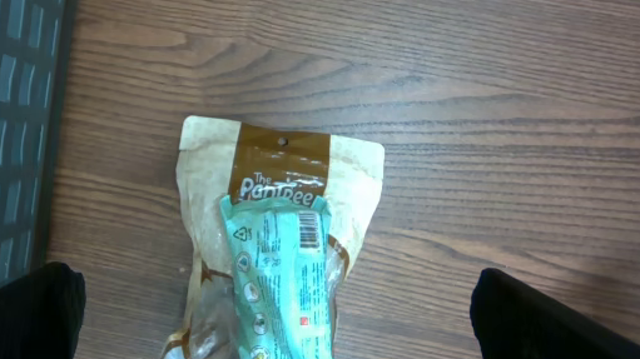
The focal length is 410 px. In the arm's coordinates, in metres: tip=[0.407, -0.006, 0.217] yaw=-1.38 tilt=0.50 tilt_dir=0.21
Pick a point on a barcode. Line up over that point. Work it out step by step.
Barcode: pixel (309, 217)
Where the gripper would land: (273, 204)
Offset right in the image ≈ 0.025 m
Offset up in the image ≈ -0.008 m
Image right, in the arm's axes = (cos(yaw), sin(yaw)) = (cos(-1.38), sin(-1.38)) = (0.190, -0.982)
Image up, in the arm's axes = (-sin(yaw), cos(yaw)) = (0.982, 0.190)
Move = offset right · image right + offset up · image up = 0.025 · (0.190, -0.982) + (-0.008) · (0.982, 0.190) = (-0.003, -0.026) m
Target = tip + move = (0.407, -0.006) + (-0.003, -0.026) = (0.404, -0.032) m
Length of the move = √((-0.003)² + (-0.026)²) = 0.026 m
Lined up already (within 0.02 m)? 0.026 ≥ 0.02, so no
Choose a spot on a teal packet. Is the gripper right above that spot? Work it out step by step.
Teal packet: pixel (276, 228)
Where the gripper would land: (273, 204)
Offset right in the image ≈ 0.001 m
Offset up in the image ≈ -0.015 m
Image right, in the arm's axes = (cos(yaw), sin(yaw)) = (cos(-1.38), sin(-1.38)) = (0.190, -0.982)
Image up, in the arm's axes = (-sin(yaw), cos(yaw)) = (0.982, 0.190)
Move = offset right · image right + offset up · image up = 0.001 · (0.190, -0.982) + (-0.015) · (0.982, 0.190) = (-0.015, -0.004) m
Target = tip + move = (0.407, -0.006) + (-0.015, -0.004) = (0.392, -0.010) m
Length of the move = √((-0.015)² + (-0.004)²) = 0.016 m
Lined up (within 0.02 m)? 0.016 < 0.02, so yes
